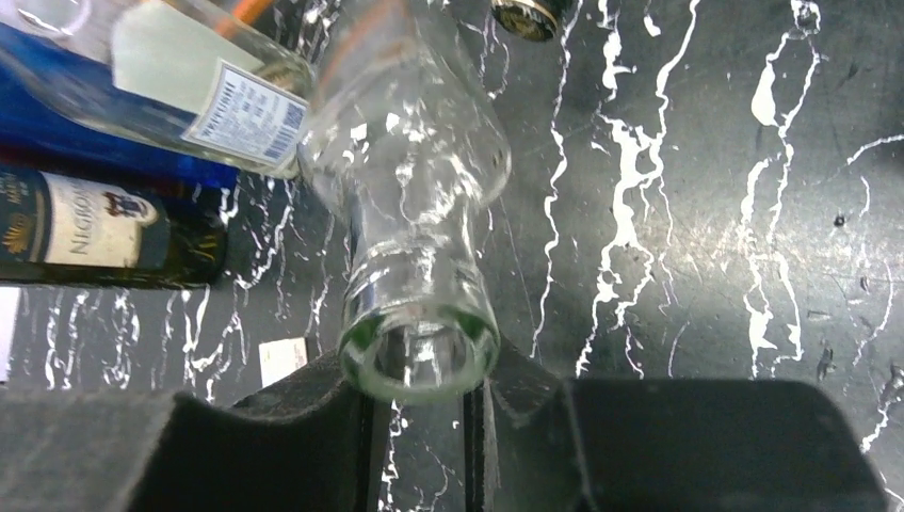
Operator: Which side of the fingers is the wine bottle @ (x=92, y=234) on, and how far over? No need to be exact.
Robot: left by 22 cm
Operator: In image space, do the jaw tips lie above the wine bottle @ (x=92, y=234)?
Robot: no
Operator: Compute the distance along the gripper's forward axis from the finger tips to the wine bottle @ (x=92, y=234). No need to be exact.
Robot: 12 cm
